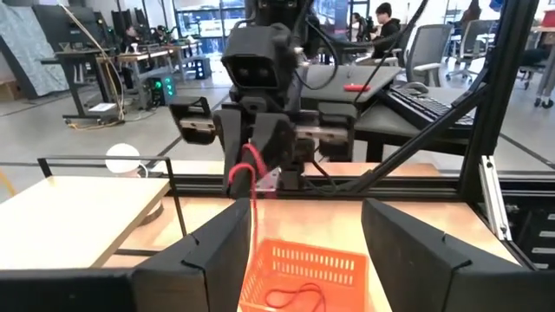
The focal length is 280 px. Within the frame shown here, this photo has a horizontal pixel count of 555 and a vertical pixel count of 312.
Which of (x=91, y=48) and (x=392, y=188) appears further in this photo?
(x=91, y=48)

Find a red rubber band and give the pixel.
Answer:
(254,198)

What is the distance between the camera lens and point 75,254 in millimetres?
271

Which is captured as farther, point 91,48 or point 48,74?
point 48,74

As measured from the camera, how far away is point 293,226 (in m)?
0.53

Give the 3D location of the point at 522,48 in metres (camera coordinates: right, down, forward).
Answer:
(0.388, -0.176, 0.445)

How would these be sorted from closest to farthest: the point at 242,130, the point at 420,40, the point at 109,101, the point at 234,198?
the point at 234,198
the point at 242,130
the point at 420,40
the point at 109,101

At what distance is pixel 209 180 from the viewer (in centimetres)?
66.6

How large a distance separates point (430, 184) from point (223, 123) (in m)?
0.53

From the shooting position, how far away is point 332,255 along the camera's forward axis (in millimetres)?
395

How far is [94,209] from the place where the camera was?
1.115ft

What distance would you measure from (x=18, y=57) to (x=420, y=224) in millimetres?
5801

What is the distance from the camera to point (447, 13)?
11.474 feet

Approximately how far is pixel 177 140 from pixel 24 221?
2850mm

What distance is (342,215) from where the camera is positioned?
0.55 m

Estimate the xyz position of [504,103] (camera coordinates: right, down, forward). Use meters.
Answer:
(0.390, -0.096, 0.482)

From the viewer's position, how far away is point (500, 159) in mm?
2556

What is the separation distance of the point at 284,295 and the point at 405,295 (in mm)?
348
